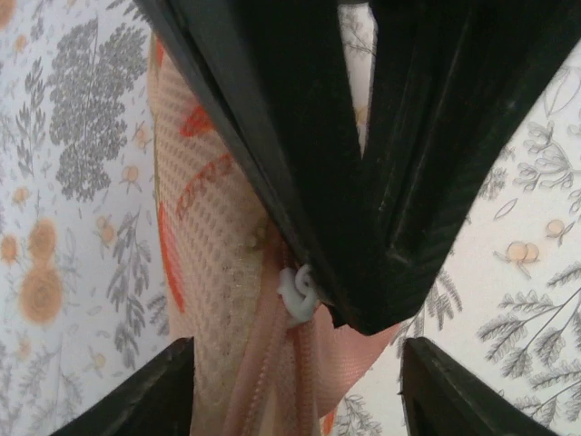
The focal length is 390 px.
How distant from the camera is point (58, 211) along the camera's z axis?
1.014 feet

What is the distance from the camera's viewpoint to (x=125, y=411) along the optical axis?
0.060 meters

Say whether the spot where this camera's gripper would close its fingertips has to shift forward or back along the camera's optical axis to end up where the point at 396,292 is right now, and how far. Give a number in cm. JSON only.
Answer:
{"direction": "back", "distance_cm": 2.4}

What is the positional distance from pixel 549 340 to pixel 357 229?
0.173 m

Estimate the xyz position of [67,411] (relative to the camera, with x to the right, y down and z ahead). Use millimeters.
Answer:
(-158, 137, 279)

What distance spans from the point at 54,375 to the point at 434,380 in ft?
1.002

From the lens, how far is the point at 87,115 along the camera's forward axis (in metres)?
0.312

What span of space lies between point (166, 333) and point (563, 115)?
0.848 ft

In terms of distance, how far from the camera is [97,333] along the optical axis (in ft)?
0.913

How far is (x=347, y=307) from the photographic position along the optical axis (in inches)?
2.74

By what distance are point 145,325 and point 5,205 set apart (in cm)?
18.0

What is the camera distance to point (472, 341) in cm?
19.2

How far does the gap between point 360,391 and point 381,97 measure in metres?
0.175

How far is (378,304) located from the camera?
7.1cm

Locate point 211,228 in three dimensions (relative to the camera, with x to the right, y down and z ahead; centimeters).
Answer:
(-1.7, 0.2, 8.4)

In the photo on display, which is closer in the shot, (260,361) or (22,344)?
(260,361)

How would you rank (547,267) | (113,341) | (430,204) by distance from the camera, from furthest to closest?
(113,341)
(547,267)
(430,204)

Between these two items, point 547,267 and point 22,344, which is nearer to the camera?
point 547,267

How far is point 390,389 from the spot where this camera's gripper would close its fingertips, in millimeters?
130

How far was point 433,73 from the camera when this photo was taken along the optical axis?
0.067 m

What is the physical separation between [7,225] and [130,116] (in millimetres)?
146

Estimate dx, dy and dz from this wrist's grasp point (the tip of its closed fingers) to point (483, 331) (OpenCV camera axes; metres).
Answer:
(0.092, 0.021, 0.095)

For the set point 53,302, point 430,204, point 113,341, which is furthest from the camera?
point 53,302

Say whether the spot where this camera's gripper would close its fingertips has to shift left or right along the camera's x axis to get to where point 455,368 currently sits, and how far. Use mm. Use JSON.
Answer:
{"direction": "right", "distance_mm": 27}

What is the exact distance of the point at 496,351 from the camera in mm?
187

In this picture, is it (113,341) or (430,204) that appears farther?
(113,341)

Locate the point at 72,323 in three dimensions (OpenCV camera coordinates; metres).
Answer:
(-0.160, 0.077, 0.288)
